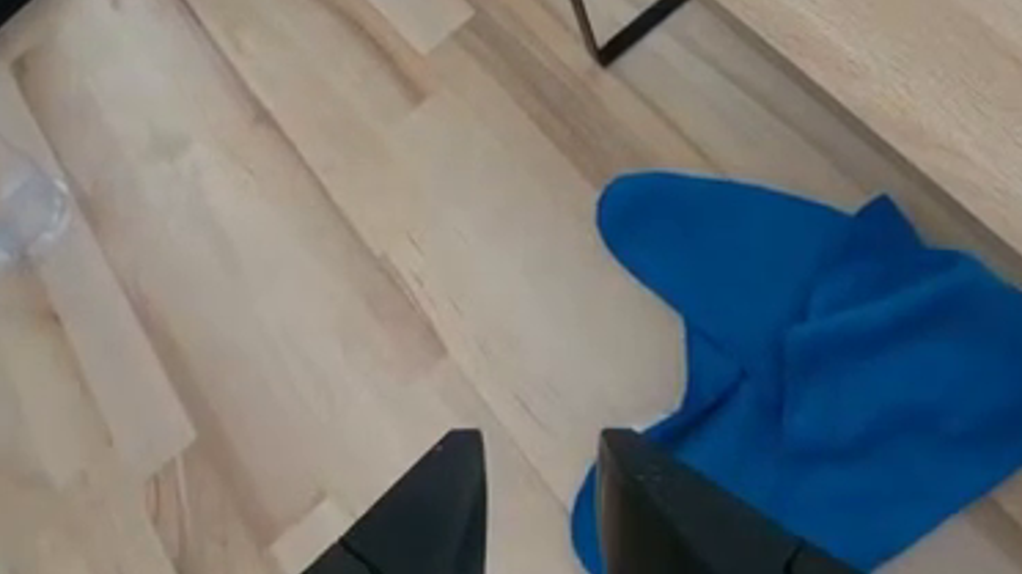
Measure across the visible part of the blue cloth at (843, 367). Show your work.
Physical span ≈ 20.9 cm
Edges: (599, 205), (1006, 476)
Span in the image = sqrt((1006 - 599)^2 + (476 - 205)^2) = 489 px
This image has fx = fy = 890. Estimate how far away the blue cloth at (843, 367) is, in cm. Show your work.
Distance = focal length * physical span / span in the image = 890 * 20.9 / 489 = 38.0 cm
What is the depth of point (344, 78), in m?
0.544
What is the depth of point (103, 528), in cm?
48.9
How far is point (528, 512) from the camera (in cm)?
41.0
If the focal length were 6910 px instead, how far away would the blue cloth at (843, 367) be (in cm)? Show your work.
Distance = focal length * physical span / span in the image = 6910 * 20.9 / 489 = 295.3 cm
